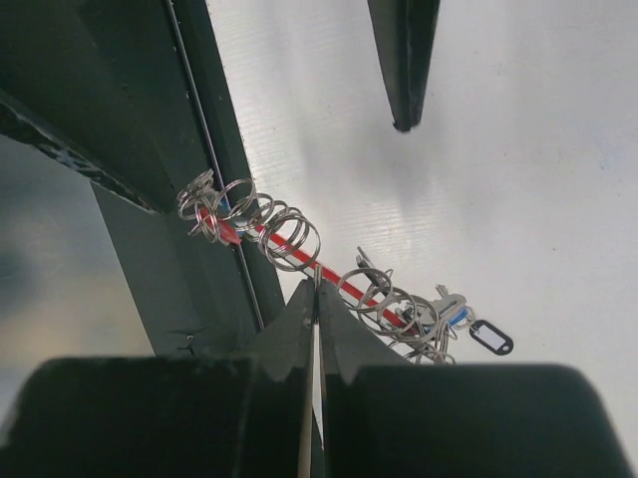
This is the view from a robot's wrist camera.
depth at point (407, 289) ... 38cm
shallower of point (516, 27) and point (297, 458) ... point (297, 458)
point (325, 320) compared to point (573, 108), nearer ... point (325, 320)
point (611, 53)/point (607, 264) farther from lens ... point (607, 264)
est. distance point (325, 320) to point (573, 108) ... 32cm
